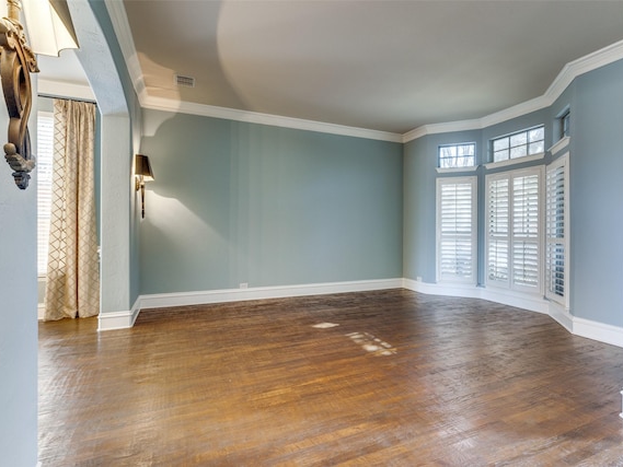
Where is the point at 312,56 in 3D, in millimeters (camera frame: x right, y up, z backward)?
(18, 1966, -3655)

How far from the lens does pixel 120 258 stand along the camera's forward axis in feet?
12.8

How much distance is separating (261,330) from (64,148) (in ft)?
11.5

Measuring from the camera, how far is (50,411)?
222 centimetres

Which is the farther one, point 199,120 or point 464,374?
point 199,120

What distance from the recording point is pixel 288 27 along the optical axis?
3152 millimetres

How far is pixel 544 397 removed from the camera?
7.69 ft

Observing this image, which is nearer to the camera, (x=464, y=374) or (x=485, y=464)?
(x=485, y=464)

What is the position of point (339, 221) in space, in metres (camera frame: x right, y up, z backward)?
(0.54, 0.23, -6.16)

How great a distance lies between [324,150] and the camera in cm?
601

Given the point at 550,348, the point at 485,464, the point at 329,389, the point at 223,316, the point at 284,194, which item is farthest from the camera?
the point at 284,194

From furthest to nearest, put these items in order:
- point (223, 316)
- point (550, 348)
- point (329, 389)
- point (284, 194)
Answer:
point (284, 194), point (223, 316), point (550, 348), point (329, 389)

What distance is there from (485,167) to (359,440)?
5.09 meters

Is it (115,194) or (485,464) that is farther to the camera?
(115,194)

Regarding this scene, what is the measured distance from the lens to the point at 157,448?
1849 mm

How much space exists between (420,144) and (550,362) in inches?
171

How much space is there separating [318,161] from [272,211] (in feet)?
4.14

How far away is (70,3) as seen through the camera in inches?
81.9

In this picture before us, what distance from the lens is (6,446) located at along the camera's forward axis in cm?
121

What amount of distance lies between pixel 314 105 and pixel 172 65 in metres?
2.05

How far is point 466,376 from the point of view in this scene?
105 inches

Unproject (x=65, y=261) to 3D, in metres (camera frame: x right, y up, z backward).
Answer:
(-3.23, -0.37, -4.43)

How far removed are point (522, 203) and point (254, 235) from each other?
13.8ft
